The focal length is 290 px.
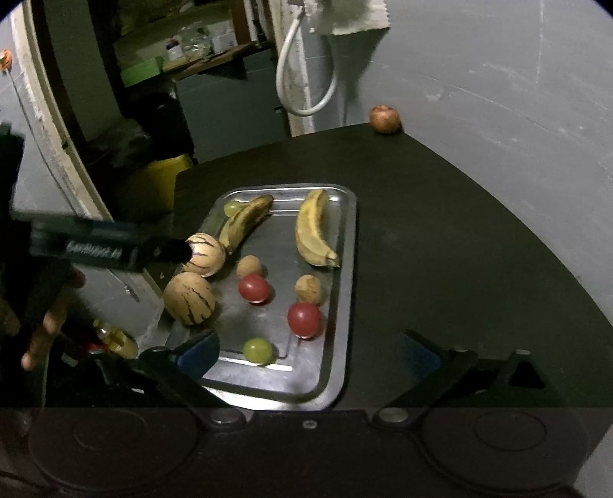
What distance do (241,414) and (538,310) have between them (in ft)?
1.07

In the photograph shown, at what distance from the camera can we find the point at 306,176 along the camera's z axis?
1.464 ft

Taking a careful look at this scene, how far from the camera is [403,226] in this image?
34.7cm

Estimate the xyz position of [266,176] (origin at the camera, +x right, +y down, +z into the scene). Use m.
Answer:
(-0.075, -0.146, 0.461)

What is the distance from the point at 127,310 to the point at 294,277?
103.5cm

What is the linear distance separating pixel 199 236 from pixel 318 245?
0.13 meters

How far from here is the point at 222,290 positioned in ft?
1.02

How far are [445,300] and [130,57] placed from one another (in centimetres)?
215.4

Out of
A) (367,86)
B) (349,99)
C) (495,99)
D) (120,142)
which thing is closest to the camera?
(495,99)

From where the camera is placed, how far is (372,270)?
0.31 m

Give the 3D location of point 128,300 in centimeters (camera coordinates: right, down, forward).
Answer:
(-73.9, 14.9, 97.9)

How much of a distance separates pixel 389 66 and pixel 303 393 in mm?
604

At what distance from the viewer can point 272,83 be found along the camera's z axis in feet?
3.33

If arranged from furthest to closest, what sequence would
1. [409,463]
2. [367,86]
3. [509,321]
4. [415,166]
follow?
[367,86], [415,166], [509,321], [409,463]

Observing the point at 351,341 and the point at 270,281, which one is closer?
the point at 351,341

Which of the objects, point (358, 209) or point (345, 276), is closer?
point (345, 276)

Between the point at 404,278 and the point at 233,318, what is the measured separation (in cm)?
18.5

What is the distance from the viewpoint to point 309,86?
2.349ft

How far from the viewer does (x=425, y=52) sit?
1.203ft

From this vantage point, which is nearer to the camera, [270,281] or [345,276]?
[345,276]

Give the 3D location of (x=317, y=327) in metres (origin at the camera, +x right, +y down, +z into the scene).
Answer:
(0.005, 0.057, 0.248)

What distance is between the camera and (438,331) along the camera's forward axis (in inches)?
9.79

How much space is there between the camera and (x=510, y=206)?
0.35 m
